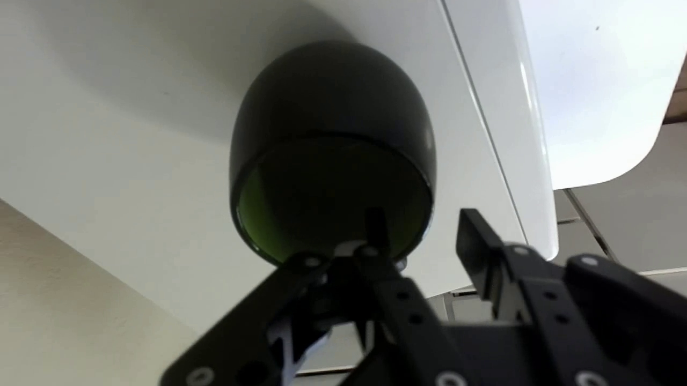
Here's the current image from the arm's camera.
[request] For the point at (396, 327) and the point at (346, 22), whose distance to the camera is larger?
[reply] The point at (346, 22).
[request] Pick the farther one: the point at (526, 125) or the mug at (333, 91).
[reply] The point at (526, 125).
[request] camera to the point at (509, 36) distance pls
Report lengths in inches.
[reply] 9.2 inches.
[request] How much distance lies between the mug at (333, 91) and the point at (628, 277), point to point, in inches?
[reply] 4.6 inches.
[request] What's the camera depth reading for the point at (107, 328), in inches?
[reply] 19.8 inches.
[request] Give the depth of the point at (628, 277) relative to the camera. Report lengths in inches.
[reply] 4.4 inches.
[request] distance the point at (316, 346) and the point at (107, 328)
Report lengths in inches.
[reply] 19.7 inches.
